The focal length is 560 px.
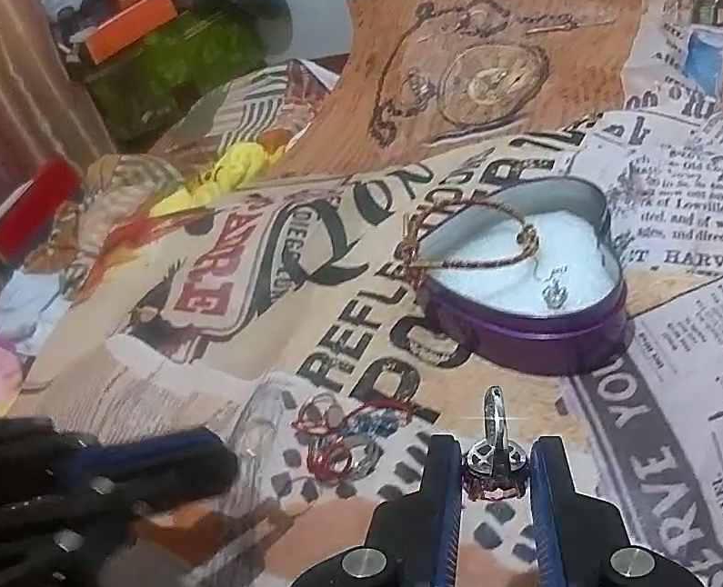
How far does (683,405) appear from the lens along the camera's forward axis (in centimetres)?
18.3

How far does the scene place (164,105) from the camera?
1578 millimetres

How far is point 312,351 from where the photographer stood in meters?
0.266

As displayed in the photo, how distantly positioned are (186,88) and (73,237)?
1.794 ft

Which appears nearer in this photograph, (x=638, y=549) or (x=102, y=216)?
(x=638, y=549)

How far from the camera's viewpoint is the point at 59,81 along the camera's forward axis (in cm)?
162.5

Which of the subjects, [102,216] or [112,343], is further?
[102,216]

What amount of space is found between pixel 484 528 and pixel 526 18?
0.606 metres

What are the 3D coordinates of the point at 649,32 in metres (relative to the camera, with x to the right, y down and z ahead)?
(0.298, -0.293, 0.506)

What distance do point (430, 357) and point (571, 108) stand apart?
1.139 ft

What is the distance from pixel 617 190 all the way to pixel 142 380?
29.7 cm

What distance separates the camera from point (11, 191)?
1.652 metres

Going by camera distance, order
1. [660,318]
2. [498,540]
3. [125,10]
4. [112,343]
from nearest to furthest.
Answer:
[498,540]
[660,318]
[112,343]
[125,10]

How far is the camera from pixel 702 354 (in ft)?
0.645

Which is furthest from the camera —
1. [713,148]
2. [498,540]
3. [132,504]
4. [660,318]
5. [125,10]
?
[125,10]

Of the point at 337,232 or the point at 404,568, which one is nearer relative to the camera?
the point at 404,568

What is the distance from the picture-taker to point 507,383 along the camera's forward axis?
0.230 metres

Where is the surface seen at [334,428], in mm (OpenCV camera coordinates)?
(-12, 56, 231)

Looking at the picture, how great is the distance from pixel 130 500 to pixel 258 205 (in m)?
0.301

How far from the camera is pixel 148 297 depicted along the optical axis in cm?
38.2

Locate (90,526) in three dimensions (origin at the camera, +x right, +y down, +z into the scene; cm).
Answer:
(-7.6, 6.0, 13.0)

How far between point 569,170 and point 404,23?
0.438m

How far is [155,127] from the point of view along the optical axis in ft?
5.472
